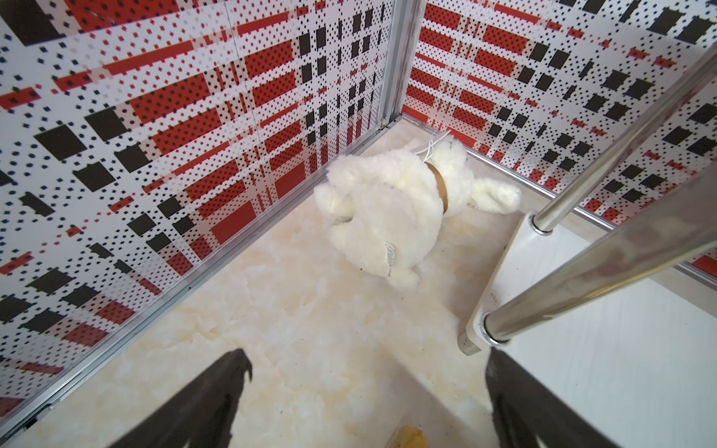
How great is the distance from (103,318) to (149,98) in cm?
24.7

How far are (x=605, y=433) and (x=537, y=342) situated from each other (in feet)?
0.238

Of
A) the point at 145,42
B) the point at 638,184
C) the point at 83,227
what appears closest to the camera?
the point at 145,42

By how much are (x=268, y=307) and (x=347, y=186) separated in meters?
0.166

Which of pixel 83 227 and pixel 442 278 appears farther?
pixel 442 278

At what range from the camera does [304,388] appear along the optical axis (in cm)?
26.1

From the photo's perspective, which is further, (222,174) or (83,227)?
(222,174)

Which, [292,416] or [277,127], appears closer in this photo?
[292,416]

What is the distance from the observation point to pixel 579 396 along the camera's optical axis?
22.1cm

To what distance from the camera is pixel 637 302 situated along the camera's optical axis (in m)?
0.280

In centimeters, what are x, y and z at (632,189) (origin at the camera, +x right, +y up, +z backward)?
(46.7, 5.0, -43.2)

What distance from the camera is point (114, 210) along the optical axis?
24.3 cm

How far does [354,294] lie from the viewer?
1.055ft

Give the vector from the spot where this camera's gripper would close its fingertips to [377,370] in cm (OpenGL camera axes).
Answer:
(1.7, -10.4, -18.2)

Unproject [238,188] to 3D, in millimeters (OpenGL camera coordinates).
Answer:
(-175, 43, -357)

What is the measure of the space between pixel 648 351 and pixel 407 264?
24.9 centimetres

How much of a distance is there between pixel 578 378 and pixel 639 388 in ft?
0.185

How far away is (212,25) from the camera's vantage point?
23.1 cm

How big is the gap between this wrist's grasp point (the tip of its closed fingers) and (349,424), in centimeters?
20.6

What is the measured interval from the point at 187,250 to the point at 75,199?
13.9 centimetres

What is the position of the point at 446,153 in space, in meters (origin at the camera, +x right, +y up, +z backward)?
(0.114, 0.085, -0.338)

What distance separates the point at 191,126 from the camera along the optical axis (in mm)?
263

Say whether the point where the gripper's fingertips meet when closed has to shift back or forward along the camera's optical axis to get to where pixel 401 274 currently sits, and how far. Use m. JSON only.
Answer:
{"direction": "forward", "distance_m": 0.192}

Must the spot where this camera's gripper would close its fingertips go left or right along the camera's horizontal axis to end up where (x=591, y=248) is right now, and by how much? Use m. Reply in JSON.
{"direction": "right", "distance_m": 0.140}

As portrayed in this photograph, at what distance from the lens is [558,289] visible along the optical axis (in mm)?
173

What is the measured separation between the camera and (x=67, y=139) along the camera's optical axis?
0.627 ft

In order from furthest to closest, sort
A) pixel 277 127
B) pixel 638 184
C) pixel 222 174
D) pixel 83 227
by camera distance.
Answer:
pixel 638 184
pixel 277 127
pixel 222 174
pixel 83 227
